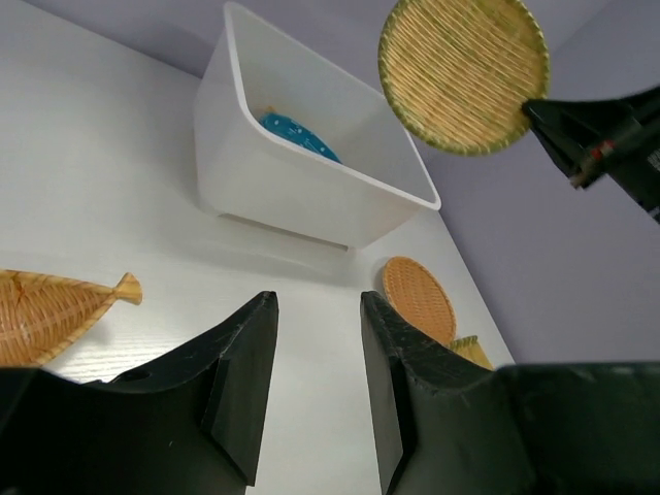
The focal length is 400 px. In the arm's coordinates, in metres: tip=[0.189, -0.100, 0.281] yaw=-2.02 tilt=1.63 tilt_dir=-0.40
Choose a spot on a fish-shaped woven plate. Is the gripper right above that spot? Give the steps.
Fish-shaped woven plate: pixel (46, 309)
Where the gripper would land: (109, 470)
Error right in the image ≈ -0.092 m
Error up in the image ≈ 0.101 m
Image right, in the arm's axes = (cos(yaw), sin(yaw)) = (cos(-2.02), sin(-2.02)) = (-0.434, -0.901)
Image up, in the arm's axes = (-sin(yaw), cos(yaw)) = (0.901, -0.434)
Move = error right × image right + error up × image up = -0.092 × (-0.434, -0.901) + 0.101 × (0.901, -0.434) = (0.131, 0.039) m
New position = tip + move = (0.189, -0.100) + (0.131, 0.039) = (0.320, -0.061) m
Distance to move = √(0.131² + 0.039²) = 0.137 m
Lined up (within 0.02 m)? 0.137 ≥ 0.02, so no
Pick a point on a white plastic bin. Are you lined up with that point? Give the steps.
White plastic bin: pixel (255, 175)
Where the gripper would land: (109, 470)
Error right in the image ≈ 0.030 m
Error up in the image ≈ 0.297 m
Image right, in the arm's axes = (cos(yaw), sin(yaw)) = (cos(-2.02), sin(-2.02)) = (-0.434, -0.901)
Image up, in the arm's axes = (-sin(yaw), cos(yaw)) = (0.901, -0.434)
Move = error right × image right + error up × image up = 0.030 × (-0.434, -0.901) + 0.297 × (0.901, -0.434) = (0.255, -0.156) m
New position = tip + move = (0.189, -0.100) + (0.255, -0.156) = (0.444, -0.256) m
Distance to move = √(0.255² + (-0.156)²) = 0.299 m
Lined up (within 0.02 m)? 0.299 ≥ 0.02, so no
